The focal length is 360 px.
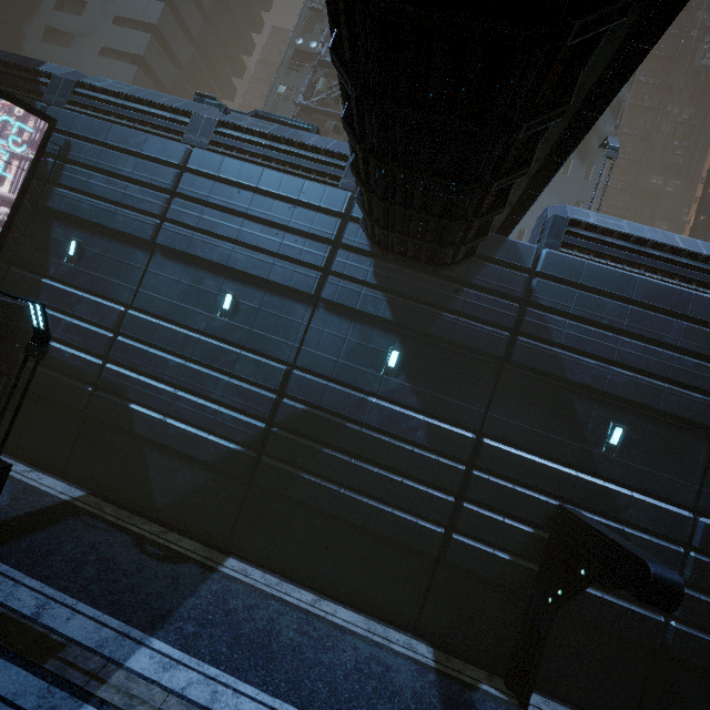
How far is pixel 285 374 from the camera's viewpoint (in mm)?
11062

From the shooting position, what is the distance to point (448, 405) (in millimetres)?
10648

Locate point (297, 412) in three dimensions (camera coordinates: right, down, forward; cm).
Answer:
(-175, 175, 1085)

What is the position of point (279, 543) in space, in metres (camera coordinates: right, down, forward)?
(-2.29, 5.67, 10.70)

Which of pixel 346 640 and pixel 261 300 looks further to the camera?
pixel 261 300

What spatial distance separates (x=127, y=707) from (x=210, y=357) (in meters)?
7.95

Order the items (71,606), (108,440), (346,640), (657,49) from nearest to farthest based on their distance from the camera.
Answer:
(71,606) → (346,640) → (108,440) → (657,49)

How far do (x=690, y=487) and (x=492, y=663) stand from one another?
7.33m

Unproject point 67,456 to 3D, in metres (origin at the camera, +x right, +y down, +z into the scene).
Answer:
(-9.45, 3.33, 11.65)

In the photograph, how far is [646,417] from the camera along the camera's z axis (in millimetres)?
10086

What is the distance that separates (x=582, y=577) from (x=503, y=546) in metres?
2.04

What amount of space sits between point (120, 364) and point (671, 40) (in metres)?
78.1

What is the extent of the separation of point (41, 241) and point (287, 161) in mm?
9198

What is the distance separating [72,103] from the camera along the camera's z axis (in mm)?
13414

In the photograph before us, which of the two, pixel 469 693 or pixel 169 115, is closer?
pixel 469 693

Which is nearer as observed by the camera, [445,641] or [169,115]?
[445,641]

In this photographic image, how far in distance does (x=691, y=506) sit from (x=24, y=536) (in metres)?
17.3

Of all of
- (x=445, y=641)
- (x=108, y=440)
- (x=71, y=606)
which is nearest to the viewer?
(x=71, y=606)

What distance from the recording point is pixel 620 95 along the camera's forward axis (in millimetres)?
25391

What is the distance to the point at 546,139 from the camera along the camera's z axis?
7.14 meters

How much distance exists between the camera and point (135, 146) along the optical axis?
12367 millimetres

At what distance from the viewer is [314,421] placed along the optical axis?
35.3 ft

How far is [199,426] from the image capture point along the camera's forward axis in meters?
11.1
